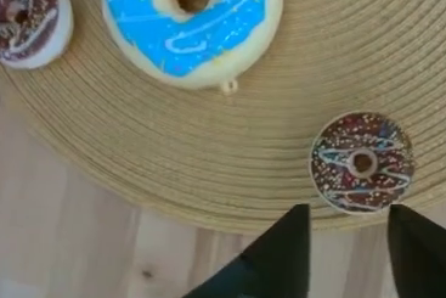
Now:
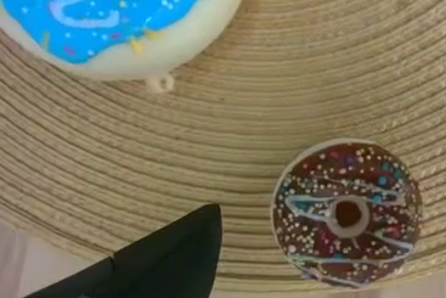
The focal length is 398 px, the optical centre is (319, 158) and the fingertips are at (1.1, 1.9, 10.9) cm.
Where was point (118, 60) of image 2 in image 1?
[206, 71]
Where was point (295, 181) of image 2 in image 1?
[324, 140]
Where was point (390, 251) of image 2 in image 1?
[394, 181]
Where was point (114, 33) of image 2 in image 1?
[204, 54]
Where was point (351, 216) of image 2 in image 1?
[365, 164]
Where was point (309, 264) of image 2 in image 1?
[339, 196]
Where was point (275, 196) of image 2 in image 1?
[311, 152]
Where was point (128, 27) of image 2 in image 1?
[212, 49]
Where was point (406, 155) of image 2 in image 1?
[400, 120]
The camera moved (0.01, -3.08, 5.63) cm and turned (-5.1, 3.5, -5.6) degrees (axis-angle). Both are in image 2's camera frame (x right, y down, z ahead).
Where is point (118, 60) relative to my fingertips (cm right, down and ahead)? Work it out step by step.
Same point in image 1: (206, 71)
Lens distortion: small
With the camera's turn undone = (206, 71) rotated by (5.1, -3.5, 5.6) degrees = (187, 19)
Disparity in x = 187 - 118 = 69 px
Pixels from centre = 187 - 319 = -132 px
Depth = (focal length · move right - pixels from centre · move ahead) / disparity = (398 · 0.01 - (-132) · 5.63) / 69 = (3.98 - (-743.16)) / 69 = 747.14 / 69 = 10.8 cm
Right of the camera = (x - centre x) · depth / focal length = (118 - 319) · 10.8 / 398 = -5.5 cm
Down from the camera = (y - centre y) · depth / focal length = (60 - 158) · 10.8 / 398 = -2.7 cm
From the fingertips = (right, down, depth) - fingertips = (-5.5, -2.7, 10.8) - (1.1, 1.9, 10.9) = (-6.6, -4.6, -0.1) cm
Would closing now pinch that exact spot? no
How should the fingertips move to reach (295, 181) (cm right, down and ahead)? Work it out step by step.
Same point in image 1: (324, 140)
Lens distortion: small
With the camera's turn undone = (324, 140) rotated by (5.1, -3.5, 5.6) degrees = (303, 104)
Disparity in y = 104 - 181 = -77 px
Pixels from centre = 104 - 158 = -54 px
Depth = (focal length · move down - pixels from centre · move ahead) / disparity = (398 · (-3.08) - (-54) · 5.63) / (-77) = (-1225.84 - (-304.02)) / (-77) = -921.82 / (-77) = 12.0 cm
Right of the camera = (x - centre x) · depth / focal length = (295 - 319) · 12.0 / 398 = -0.7 cm
Down from the camera = (y - centre y) · depth / focal length = (181 - 158) · 12.0 / 398 = 0.7 cm
From the fingertips = (right, down, depth) - fingertips = (-0.7, 0.7, 12.0) - (1.1, 1.9, 10.9) = (-1.8, -1.2, 1.1) cm
Would closing now pinch that exact spot? maybe
